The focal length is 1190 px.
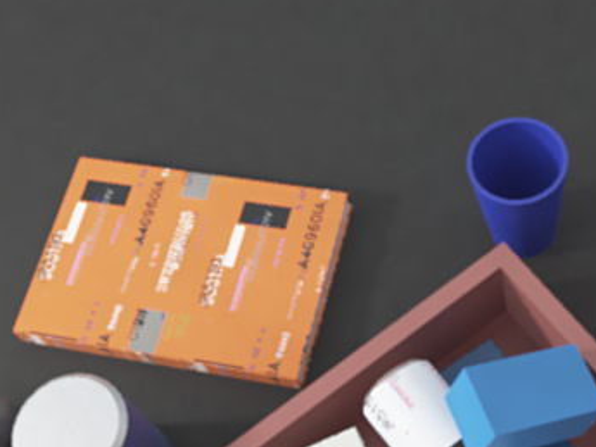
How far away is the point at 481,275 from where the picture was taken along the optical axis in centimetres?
77.9

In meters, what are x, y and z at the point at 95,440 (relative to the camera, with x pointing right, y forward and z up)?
(-0.124, 0.745, -0.135)

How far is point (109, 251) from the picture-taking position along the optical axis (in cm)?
91.7

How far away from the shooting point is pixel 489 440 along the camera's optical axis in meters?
0.685

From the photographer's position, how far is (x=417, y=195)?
2.967 feet

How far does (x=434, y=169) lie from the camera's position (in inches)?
35.90

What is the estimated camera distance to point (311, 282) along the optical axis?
0.868 m

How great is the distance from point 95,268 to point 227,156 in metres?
0.137

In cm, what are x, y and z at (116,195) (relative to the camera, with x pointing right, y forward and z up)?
(-13.9, 94.0, 2.1)

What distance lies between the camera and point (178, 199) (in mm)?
926

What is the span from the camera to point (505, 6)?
3.185 ft
